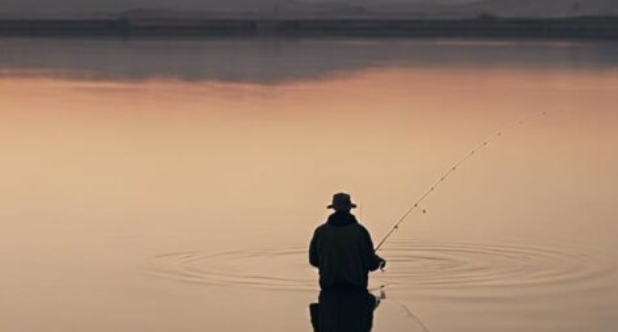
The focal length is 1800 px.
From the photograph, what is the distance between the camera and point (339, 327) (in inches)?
682

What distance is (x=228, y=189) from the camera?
28.6 metres

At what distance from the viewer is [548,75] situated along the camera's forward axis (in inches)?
2986

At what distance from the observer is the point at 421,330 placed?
1746cm

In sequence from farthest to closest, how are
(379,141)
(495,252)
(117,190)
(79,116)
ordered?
(79,116) > (379,141) > (117,190) > (495,252)

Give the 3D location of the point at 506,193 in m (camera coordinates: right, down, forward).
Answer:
(3.08, 0.43, 28.12)

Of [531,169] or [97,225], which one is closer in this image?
[97,225]

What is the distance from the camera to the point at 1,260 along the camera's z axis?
69.5 ft

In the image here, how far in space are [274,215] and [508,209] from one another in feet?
11.3

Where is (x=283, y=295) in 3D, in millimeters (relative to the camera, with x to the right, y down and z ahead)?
(-268, 1359, 18839)

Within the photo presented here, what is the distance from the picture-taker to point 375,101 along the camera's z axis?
175 feet

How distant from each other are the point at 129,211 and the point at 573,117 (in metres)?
23.0

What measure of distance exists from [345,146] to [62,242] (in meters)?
14.8

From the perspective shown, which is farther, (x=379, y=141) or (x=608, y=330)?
(x=379, y=141)

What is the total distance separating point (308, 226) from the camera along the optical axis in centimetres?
2400

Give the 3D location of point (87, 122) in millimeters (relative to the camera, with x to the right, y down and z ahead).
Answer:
(-5347, -1047, 43440)

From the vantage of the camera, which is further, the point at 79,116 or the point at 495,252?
the point at 79,116

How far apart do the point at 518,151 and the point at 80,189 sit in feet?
35.8

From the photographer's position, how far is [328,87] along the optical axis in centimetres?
6312

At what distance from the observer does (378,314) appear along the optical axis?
18013 mm

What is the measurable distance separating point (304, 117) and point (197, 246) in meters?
24.1

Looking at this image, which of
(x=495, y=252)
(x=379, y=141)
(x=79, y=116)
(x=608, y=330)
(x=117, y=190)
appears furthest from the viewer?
(x=79, y=116)

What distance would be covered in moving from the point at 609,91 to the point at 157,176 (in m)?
32.4
